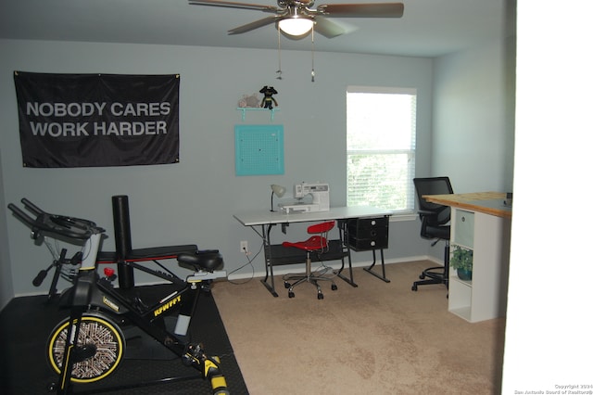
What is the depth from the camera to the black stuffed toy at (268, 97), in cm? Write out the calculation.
Opposite edges: (268, 86), (268, 109)
Actual size across the view ≈ 24.7 cm
Size in the image = 109 - 86 = 23 px
Focal length ≈ 410 px
Distance = focal length × actual size / size in the image = 410 × 24.7 / 23 = 440.3 cm
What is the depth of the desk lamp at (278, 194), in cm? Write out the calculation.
Opposite edges: (273, 184), (273, 211)
Actual size across the view ≈ 28.9 cm
Size in the image = 211 - 184 = 27 px
Distance = focal length × actual size / size in the image = 410 × 28.9 / 27 = 438.9 cm
